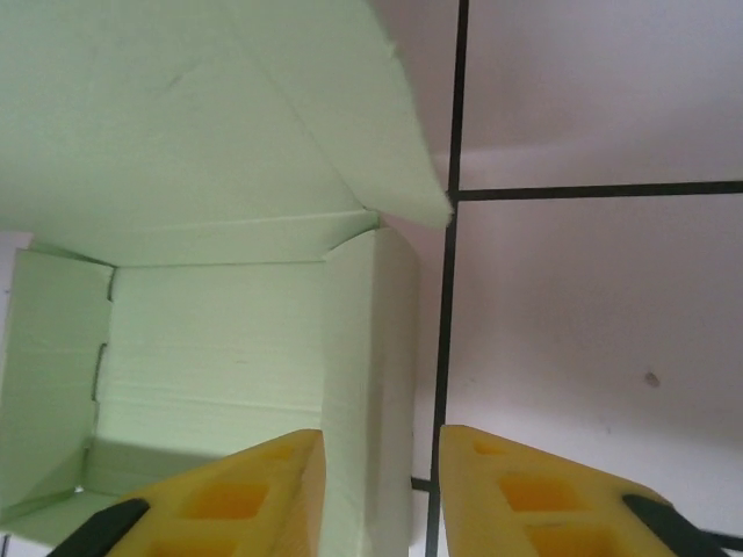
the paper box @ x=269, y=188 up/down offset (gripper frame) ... 4.2 centimeters up
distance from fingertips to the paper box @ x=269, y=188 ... 6.9 centimeters
